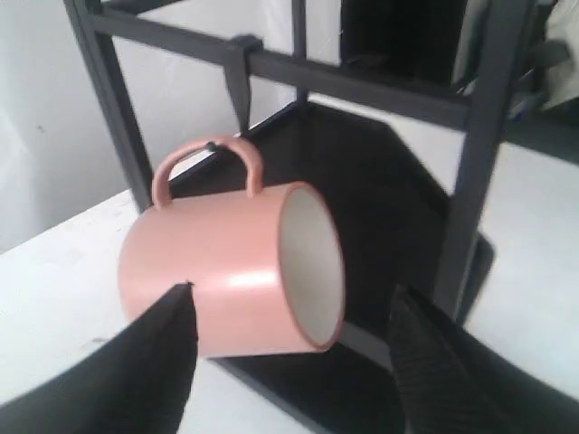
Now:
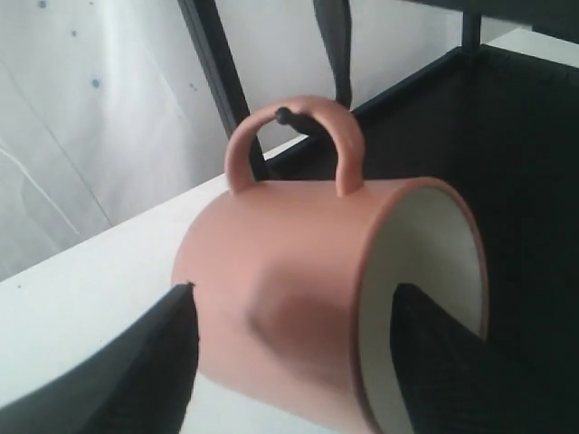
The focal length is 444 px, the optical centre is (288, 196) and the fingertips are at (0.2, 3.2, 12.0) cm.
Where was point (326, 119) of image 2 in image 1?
[237, 149]
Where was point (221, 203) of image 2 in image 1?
[151, 218]
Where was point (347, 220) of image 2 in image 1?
[262, 211]
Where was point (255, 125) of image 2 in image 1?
[182, 154]
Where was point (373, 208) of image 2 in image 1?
[276, 202]
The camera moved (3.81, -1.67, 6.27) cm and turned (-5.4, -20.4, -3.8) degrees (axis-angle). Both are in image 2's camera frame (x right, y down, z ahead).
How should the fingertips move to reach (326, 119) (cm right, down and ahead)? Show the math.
In image 1: (237, 149)
Lens distortion: small
With the camera's turn undone = (237, 149) rotated by (5.4, 20.4, 3.8) degrees = (403, 106)
Parallax in x = 403 - 326 = 77 px
Pixels from centre = 403 - 288 = 115 px
Depth = (focal length * move right - pixels from centre * move ahead) / parallax = (444 * 3.81 - 115 * 6.27) / 77 = (1691.64 - 721.05) / 77 = 970.59 / 77 = 12.6 cm
Right of the camera = (x - centre x) * depth / focal length = (326 - 288) * 12.6 / 444 = 1.1 cm
Down from the camera = (y - centre y) * depth / focal length = (119 - 196) * 12.6 / 444 = -2.2 cm
From the fingertips = (right, down, depth) - fingertips = (1.1, -2.2, 12.6) - (0.2, 3.2, 12.0) = (0.9, -5.4, 0.6) cm
Would closing now pinch that exact spot? no
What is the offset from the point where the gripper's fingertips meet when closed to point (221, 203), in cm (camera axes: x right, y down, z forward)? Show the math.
In image 1: (151, 218)
Lens distortion: small
With the camera's turn undone = (151, 218) rotated by (5.4, 20.4, 3.8) degrees = (313, 172)
Parallax in x = 313 - 221 = 92 px
Pixels from centre = 313 - 288 = 25 px
Depth = (focal length * move right - pixels from centre * move ahead) / parallax = (444 * 3.81 - 25 * 6.27) / 92 = (1691.64 - 156.75) / 92 = 1534.89 / 92 = 16.7 cm
Right of the camera = (x - centre x) * depth / focal length = (221 - 288) * 16.7 / 444 = -2.5 cm
Down from the camera = (y - centre y) * depth / focal length = (203 - 196) * 16.7 / 444 = 0.3 cm
From the fingertips = (right, down, depth) - fingertips = (-2.5, 0.3, 16.7) - (0.2, 3.2, 12.0) = (-2.7, -2.9, 4.7) cm
Would closing now pinch that exact spot? no
